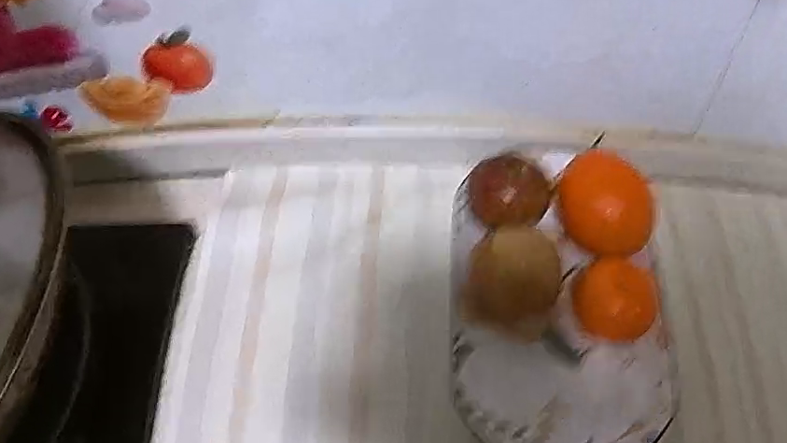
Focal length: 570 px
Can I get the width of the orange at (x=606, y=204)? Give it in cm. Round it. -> Best guess: 7 cm.
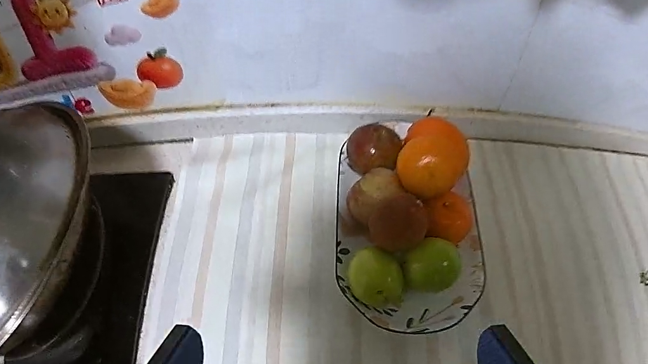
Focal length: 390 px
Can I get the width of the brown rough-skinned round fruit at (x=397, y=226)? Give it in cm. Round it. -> Best guess: 6 cm.
